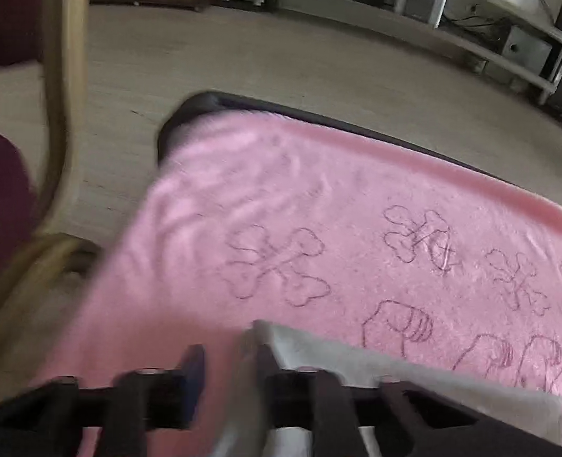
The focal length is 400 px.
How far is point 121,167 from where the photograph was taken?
0.808 m

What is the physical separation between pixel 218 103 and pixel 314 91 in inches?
37.07

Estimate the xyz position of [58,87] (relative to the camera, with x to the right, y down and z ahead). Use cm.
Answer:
(-13.8, -9.4, 21.1)

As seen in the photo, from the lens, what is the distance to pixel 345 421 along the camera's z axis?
75 mm

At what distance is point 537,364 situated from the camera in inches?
8.57

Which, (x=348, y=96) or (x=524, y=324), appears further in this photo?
(x=348, y=96)

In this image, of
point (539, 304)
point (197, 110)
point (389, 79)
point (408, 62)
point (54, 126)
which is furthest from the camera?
point (408, 62)

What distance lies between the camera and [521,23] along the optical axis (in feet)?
5.225

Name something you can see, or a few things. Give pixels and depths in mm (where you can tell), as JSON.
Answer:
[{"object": "pink blanket", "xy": [338, 216], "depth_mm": 273}, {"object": "folded grey cloth", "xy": [417, 380]}]

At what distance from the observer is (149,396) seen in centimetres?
8.6

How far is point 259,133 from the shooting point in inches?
12.76

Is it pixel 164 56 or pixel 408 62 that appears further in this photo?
pixel 408 62

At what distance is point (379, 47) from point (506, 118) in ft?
2.252

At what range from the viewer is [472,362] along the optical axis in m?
0.210

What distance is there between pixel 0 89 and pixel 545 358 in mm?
1477

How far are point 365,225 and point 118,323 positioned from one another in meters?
0.174

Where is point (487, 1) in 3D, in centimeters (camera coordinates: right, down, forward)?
(104.7, -112.8, 151.6)

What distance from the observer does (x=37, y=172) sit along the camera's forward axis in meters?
0.226
